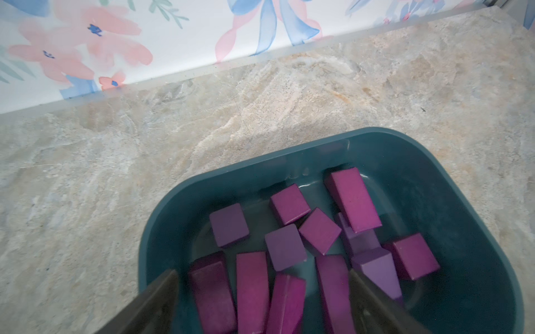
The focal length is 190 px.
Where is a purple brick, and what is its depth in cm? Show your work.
Position in the image: (209, 279)
Endpoints: (194, 298), (230, 291)
Size in the image = √((230 − 194)² + (298 − 291)²) = 37 px
True size ≈ 3.0 cm
Distance from the camera = focal length × true size ÷ size in the image = 190 × 3.0 ÷ 37 = 15.4 cm
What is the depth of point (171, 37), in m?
0.262
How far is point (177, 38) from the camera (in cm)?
26.6
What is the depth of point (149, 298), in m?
0.072
